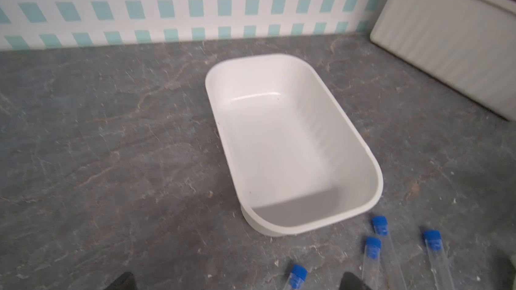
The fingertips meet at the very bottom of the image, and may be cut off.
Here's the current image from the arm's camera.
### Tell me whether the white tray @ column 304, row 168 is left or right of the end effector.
right

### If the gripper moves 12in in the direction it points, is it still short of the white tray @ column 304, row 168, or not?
nope

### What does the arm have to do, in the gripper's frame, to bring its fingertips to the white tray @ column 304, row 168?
right 3.9in, down 1.7in and forward 7.8in

